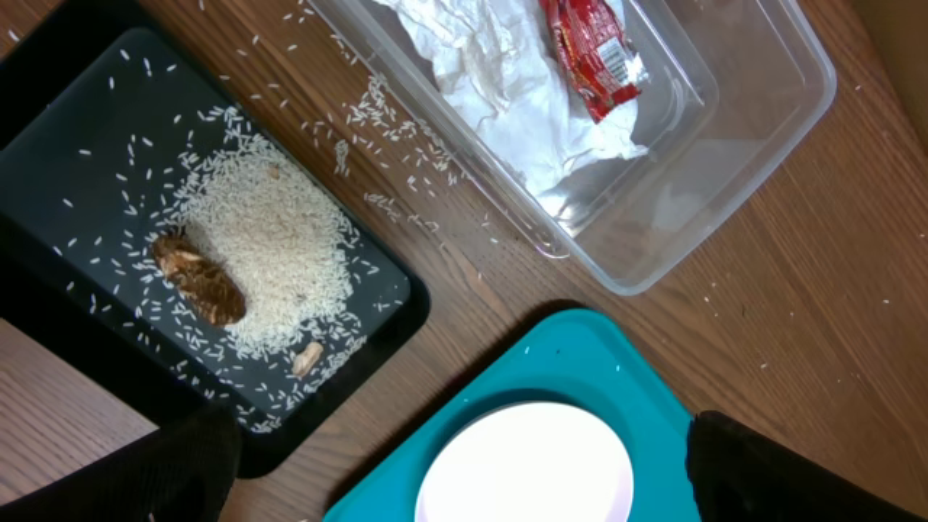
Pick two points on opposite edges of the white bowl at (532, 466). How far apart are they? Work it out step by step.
Real size ≈ 16.7 cm
Opposite edges: (434, 461), (630, 461)
Apparent size = 630 - 434 = 196 px
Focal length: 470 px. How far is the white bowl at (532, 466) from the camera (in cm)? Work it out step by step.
Distance from the camera = focal length × real size / apparent size = 470 × 16.7 / 196 = 40.0 cm
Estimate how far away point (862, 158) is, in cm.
40.9
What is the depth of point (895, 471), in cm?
49.3
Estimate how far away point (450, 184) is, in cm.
34.0
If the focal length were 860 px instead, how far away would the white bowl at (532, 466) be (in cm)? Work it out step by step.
Distance from the camera = focal length × real size / apparent size = 860 × 16.7 / 196 = 73.3 cm
